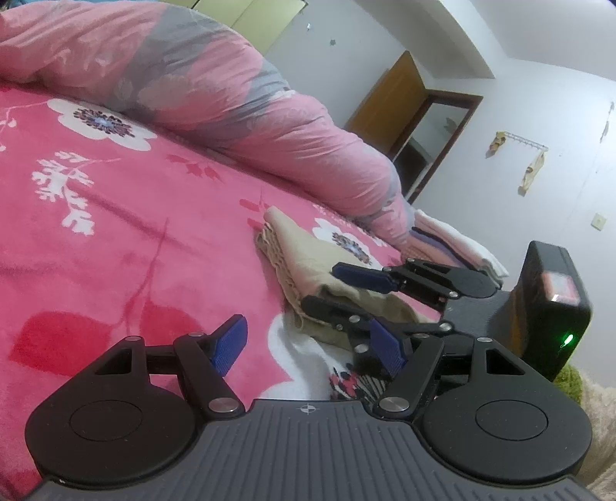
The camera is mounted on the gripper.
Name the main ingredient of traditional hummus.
Chickpeas
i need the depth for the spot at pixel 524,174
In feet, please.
~5.1 feet
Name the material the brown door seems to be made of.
Wood
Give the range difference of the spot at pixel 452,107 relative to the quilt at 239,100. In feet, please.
~6.4 feet
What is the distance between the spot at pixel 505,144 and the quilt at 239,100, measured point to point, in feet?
~7.0 feet
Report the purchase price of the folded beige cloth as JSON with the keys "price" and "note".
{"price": null, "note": "The price can't be told from the photo."}
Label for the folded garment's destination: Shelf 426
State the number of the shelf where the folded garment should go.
The folded garment should go on shelf 426.
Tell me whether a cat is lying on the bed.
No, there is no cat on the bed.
